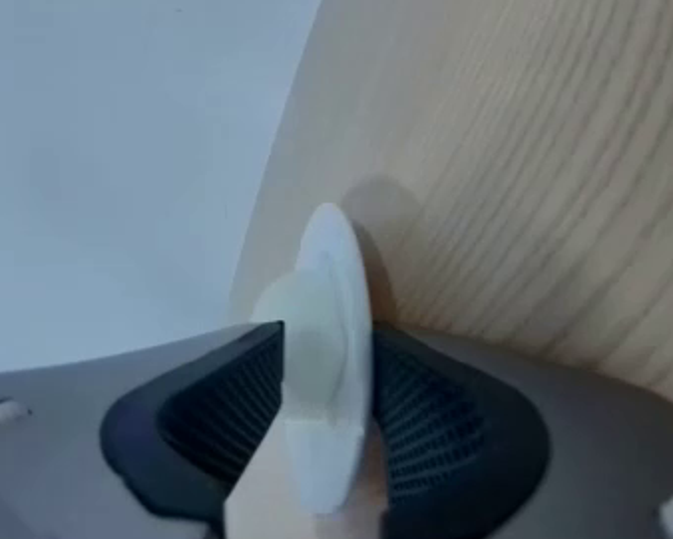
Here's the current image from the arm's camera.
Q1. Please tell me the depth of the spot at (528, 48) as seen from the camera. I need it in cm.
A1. About 6.4 cm

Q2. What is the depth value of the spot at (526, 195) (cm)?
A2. About 7.1 cm

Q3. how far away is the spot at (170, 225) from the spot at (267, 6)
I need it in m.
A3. About 0.484 m

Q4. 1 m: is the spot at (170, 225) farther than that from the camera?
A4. No

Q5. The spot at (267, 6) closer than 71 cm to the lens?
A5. Yes

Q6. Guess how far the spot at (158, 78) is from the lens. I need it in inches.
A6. About 16.2 in

